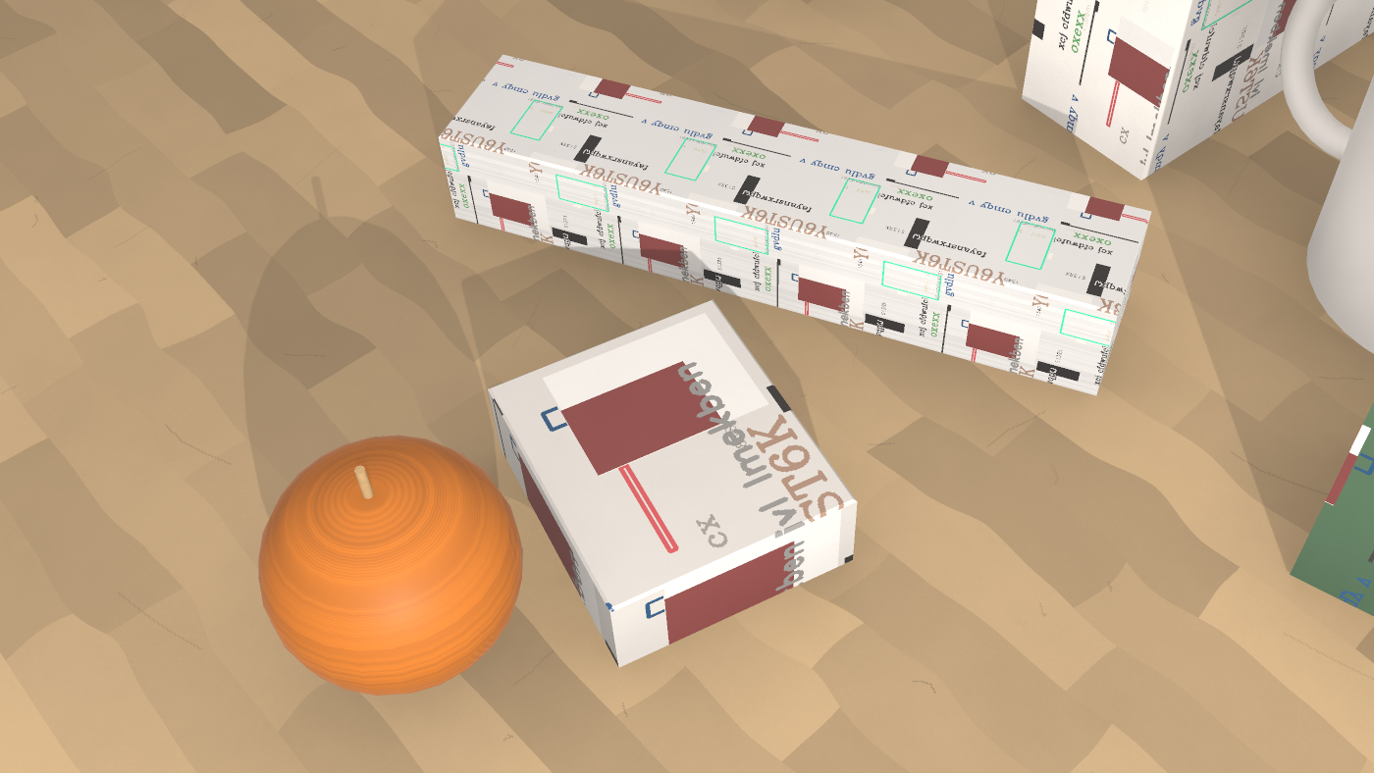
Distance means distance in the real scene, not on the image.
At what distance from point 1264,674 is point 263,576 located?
258 mm

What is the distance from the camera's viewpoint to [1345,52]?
0.554 metres

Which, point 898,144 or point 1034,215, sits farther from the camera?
point 898,144

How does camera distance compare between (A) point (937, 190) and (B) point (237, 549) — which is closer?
(B) point (237, 549)

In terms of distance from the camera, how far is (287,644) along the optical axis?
37.6 cm

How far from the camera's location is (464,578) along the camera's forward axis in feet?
1.203

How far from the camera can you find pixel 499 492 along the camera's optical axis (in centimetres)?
38.9

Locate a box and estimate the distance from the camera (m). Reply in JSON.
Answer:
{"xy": [800, 219], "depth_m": 0.457}

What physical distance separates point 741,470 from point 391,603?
10.2cm

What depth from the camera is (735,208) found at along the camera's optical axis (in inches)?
18.14

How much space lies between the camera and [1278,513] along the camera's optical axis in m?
0.426

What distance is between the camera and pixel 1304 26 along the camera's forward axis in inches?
18.60

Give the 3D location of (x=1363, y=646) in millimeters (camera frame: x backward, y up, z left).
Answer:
(-399, -69, -178)

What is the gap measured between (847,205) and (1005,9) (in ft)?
0.543

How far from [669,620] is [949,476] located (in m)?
0.098

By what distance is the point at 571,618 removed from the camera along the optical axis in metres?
0.414

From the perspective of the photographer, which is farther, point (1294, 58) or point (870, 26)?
point (870, 26)

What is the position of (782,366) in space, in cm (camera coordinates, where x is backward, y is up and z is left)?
(-46.9, 0.6, -3.0)
